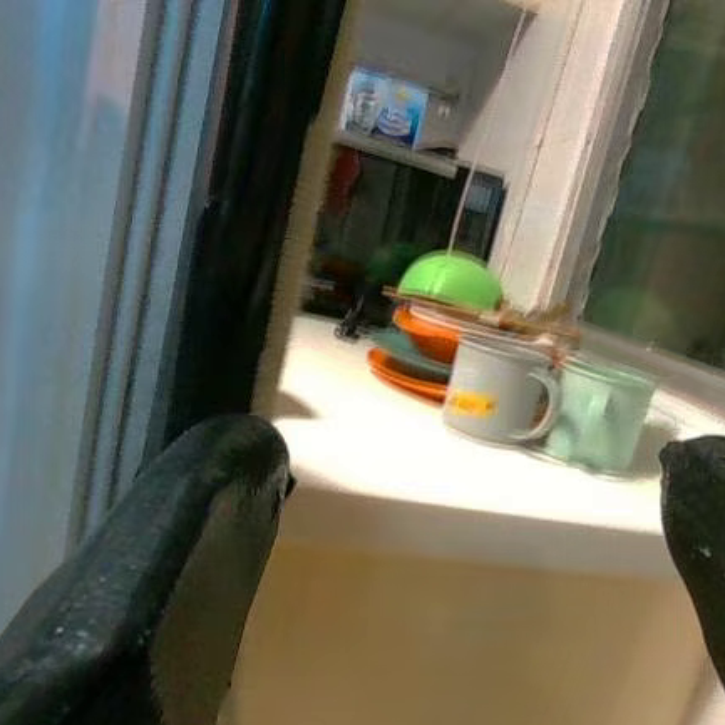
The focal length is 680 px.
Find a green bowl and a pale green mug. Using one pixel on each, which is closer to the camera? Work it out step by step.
Green bowl: at (446, 277), depth: about 84.3 cm
Pale green mug: at (598, 422), depth: about 52.4 cm
Comparison: 52.4 < 84.3
Closer: pale green mug
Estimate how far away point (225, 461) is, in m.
0.080
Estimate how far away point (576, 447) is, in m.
0.536
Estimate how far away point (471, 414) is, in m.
0.535
